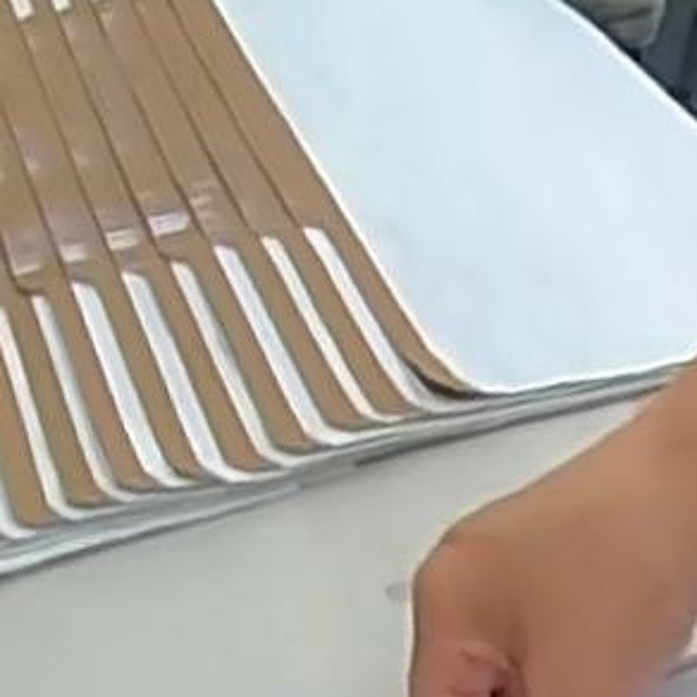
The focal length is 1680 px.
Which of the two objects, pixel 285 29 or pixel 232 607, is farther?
pixel 285 29

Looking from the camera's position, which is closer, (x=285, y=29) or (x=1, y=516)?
(x=1, y=516)

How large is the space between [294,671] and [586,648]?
6.09 inches

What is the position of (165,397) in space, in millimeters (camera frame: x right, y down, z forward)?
(-62, 16, 569)

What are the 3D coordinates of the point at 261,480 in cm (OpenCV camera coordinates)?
(-2.8, 4.2, 53.9)

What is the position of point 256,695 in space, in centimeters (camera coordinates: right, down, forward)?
(-2.9, 10.8, 53.9)

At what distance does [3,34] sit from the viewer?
2.410 feet

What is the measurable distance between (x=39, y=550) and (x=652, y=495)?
20.9cm

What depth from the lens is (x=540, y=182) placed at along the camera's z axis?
0.67 metres

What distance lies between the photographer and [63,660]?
1.724 ft

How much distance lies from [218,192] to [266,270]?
0.05 meters

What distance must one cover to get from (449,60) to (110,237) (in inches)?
7.18

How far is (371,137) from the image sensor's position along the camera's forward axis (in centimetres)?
68.2

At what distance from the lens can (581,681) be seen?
0.41 metres

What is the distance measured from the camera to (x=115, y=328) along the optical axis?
0.59 metres

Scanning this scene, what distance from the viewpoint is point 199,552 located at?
0.54 meters

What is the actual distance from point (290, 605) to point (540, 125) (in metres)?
0.25

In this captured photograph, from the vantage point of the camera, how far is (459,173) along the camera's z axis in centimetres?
67.0

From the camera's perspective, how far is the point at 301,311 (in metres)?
0.60

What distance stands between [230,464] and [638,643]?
0.17 m
